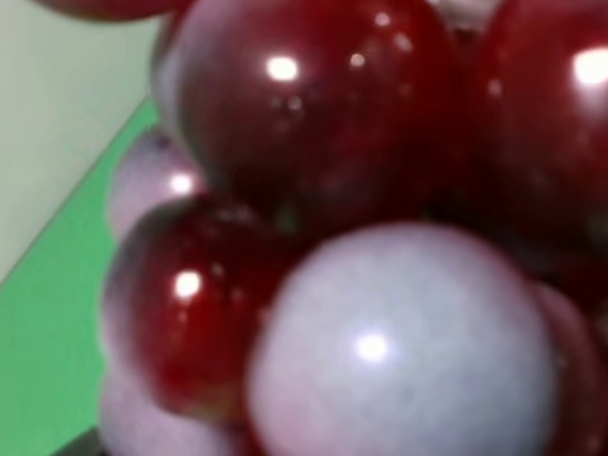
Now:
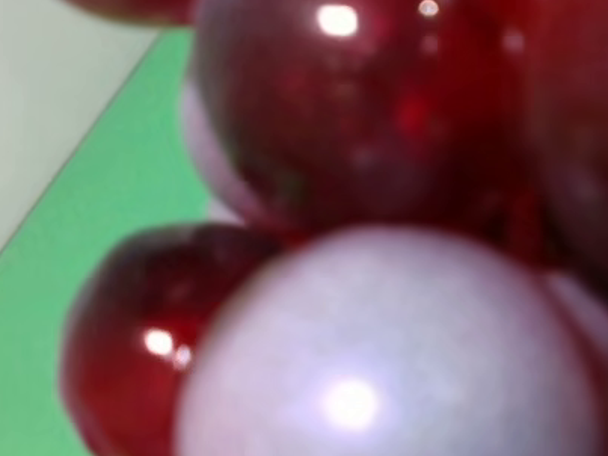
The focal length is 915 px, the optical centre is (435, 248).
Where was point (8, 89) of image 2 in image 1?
[30, 94]
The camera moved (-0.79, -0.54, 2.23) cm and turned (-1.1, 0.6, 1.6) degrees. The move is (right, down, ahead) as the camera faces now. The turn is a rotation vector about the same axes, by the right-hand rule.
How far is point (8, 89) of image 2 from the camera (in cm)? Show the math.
Match in image 1: (30, 94)
Lens distortion: small
With the camera's turn undone = (30, 94) rotated by (1.1, -0.6, -1.6) degrees = (13, 87)
Parallax in x = 13 - 8 = 5 px, too small to triangulate
Depth: about 42.2 cm
